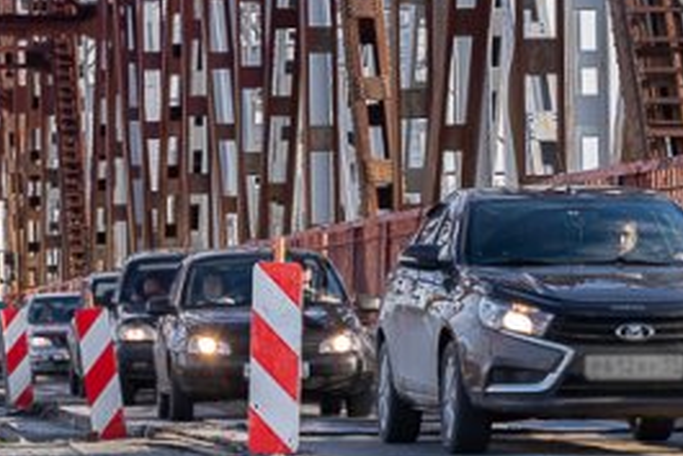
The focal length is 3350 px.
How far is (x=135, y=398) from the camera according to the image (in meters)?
36.0

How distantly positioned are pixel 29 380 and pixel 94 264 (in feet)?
99.5

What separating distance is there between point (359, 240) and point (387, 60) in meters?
2.05

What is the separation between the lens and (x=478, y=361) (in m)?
18.7

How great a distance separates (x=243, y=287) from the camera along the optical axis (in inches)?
1128

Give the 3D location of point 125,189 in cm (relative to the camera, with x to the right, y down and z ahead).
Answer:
(-389, -69, 6026)

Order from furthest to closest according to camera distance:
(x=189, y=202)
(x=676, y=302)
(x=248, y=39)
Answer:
(x=248, y=39) → (x=189, y=202) → (x=676, y=302)

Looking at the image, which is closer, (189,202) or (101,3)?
(189,202)

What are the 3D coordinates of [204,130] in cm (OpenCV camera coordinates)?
(-217, -156, 5333)

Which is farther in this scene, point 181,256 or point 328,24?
point 328,24

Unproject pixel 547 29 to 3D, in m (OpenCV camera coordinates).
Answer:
(3.38, -3.25, 54.90)

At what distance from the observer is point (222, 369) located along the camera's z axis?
2745 cm

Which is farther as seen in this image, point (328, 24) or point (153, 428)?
point (328, 24)

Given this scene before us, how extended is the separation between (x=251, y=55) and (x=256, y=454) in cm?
4395

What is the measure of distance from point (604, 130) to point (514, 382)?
74.5 ft

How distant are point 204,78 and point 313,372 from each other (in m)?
25.5

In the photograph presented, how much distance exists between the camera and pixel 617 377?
18.4m

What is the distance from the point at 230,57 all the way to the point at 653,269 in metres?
31.4

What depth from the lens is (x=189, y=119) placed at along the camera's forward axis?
52963 millimetres

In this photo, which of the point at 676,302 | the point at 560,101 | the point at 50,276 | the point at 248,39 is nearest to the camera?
the point at 676,302

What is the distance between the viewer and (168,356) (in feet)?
92.4

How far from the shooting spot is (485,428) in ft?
62.4

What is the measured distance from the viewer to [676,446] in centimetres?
2007
